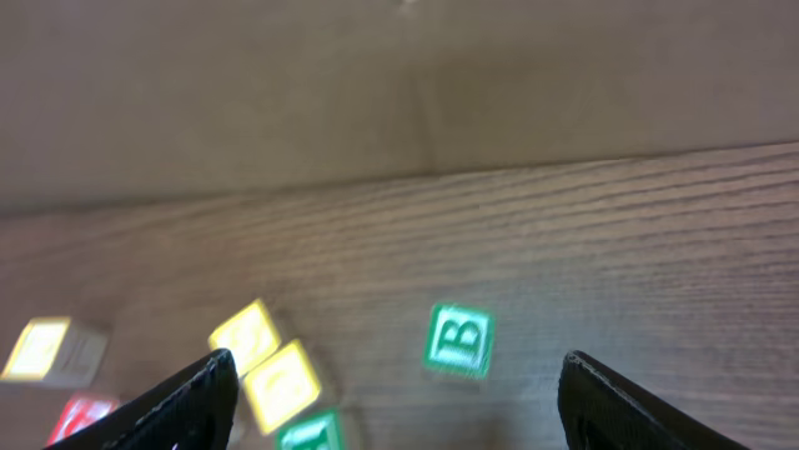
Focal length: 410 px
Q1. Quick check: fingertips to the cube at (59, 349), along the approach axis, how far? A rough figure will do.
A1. Roughly 4 in.

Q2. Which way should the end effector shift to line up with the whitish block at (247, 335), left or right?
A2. The answer is left.

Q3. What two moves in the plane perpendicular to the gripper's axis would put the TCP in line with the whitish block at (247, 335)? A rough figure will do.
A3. The gripper should go 3 in to the left and 3 in down.

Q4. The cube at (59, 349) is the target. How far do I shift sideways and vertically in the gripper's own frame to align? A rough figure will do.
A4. To line the gripper up with the cube at (59, 349) in its own frame, it should move 7 in to the left and 3 in down.

